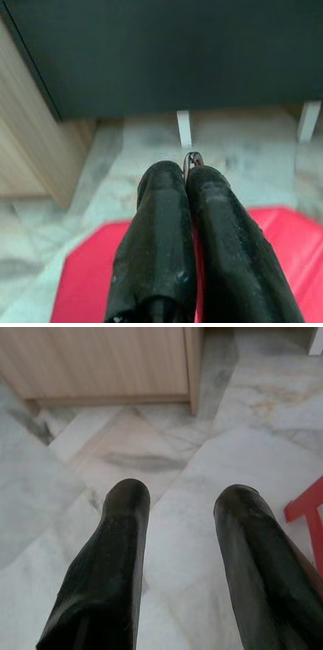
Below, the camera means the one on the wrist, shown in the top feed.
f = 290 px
how far away is pixel column 60, row 242 from the camera in this shot -> It's about 812 millimeters away.
Need to know the nearer one: pixel column 80, row 203 or pixel column 108, row 231. -> Pixel column 108, row 231 is in front.
Identify whichever of pixel column 13, row 42 and pixel column 90, row 169 lies farther from the camera. -> Looks like pixel column 90, row 169.
From where the camera stands, is pixel column 30, row 159 or pixel column 189, row 135 closer? -> Pixel column 30, row 159, I think.
Judging from the image, how far is pixel column 189, row 135 from pixel column 90, row 169? -> They're about 361 millimeters apart.
Not the pixel distance, the real one: how far is pixel column 30, row 159 from pixel column 13, row 42? -> About 278 millimeters, straight-line.
